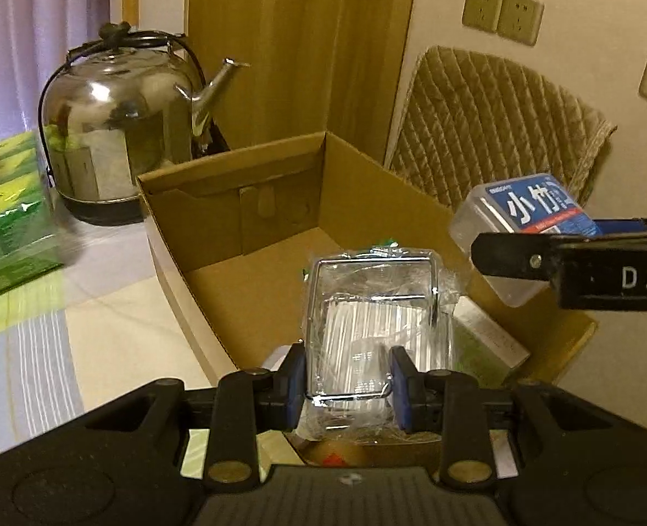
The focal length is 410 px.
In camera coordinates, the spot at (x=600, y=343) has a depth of 0.687m.
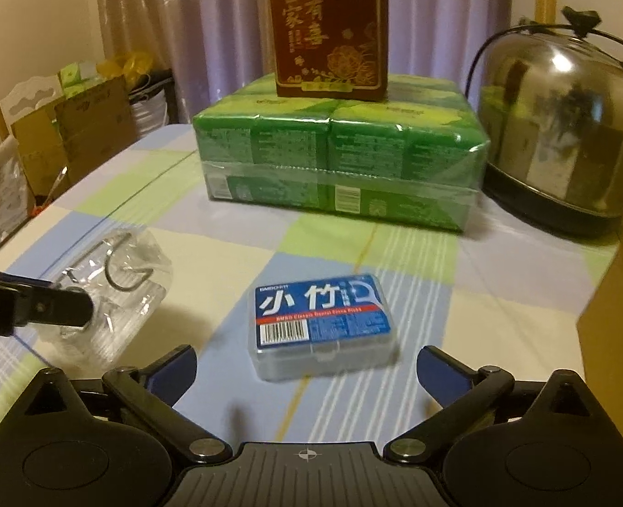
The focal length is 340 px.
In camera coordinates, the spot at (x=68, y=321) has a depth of 0.145m.
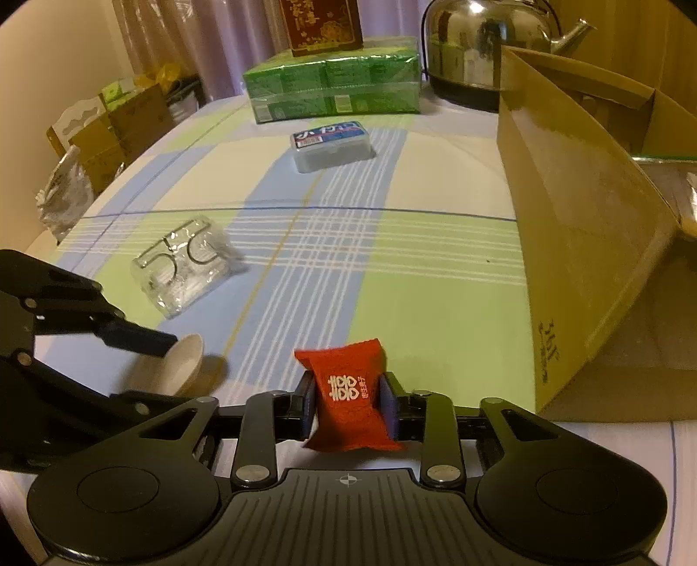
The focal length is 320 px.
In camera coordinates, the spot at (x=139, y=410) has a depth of 0.125m.
